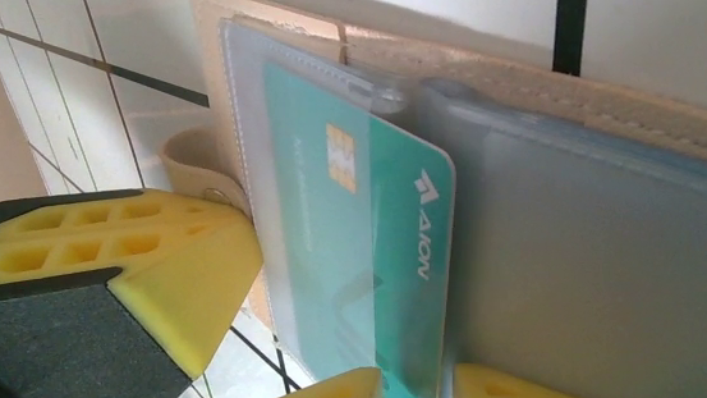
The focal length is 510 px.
[request] Say right or left: where are the gripper jaws relative to the blue-grey sleeve located at (638,278) in the photo?
[reply] Left.
[request] Would a robot that picked up the blue-grey sleeve located at (638,278) and carried it to the teal card located at (384,239) need to move it farther from the camera or closer to the camera?
[reply] Farther.
[request] Is the teal card located at (384,239) more than 1.3 centimeters from where the gripper's forward line would pass? (yes/no)
[reply] Yes.
